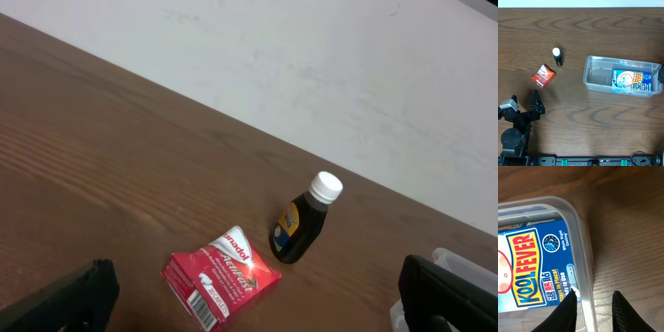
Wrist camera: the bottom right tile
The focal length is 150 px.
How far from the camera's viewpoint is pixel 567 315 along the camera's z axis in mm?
66

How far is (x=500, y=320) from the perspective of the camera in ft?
0.81

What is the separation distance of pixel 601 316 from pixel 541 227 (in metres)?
0.15

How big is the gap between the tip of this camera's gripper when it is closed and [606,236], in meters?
0.11

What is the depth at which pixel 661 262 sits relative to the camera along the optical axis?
187 mm

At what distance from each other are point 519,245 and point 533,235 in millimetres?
22

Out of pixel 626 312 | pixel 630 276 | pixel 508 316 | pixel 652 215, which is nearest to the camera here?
pixel 626 312

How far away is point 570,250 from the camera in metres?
0.17

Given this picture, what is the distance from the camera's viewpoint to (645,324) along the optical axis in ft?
0.18

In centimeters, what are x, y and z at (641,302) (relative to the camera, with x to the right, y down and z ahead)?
(8.5, 7.5, 20.3)

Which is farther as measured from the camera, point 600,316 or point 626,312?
point 600,316

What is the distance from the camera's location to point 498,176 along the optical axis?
20.2cm

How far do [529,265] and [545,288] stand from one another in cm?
3.4

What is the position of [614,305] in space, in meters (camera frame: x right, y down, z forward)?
(0.019, 0.033, 0.085)

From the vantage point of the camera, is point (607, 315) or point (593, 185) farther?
point (607, 315)

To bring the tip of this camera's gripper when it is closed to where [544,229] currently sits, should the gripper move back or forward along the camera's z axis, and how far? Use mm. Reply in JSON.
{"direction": "forward", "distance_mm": 77}

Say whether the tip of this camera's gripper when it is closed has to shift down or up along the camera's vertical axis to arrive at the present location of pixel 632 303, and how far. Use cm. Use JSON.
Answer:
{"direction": "down", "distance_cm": 4.2}

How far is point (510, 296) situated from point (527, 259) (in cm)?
5.7

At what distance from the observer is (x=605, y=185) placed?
181 mm

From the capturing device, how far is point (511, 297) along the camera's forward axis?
0.20 m

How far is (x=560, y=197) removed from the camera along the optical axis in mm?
194

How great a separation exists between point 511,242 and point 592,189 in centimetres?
11.5

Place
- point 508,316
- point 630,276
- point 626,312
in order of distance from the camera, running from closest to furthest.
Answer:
point 626,312 → point 630,276 → point 508,316

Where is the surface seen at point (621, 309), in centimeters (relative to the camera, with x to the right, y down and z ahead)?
(1.9, 2.8, 6.8)

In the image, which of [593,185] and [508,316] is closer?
[593,185]

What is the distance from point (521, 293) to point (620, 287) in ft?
0.42

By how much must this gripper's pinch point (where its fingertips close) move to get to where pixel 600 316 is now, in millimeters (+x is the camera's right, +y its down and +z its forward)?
(21, 65, 123)
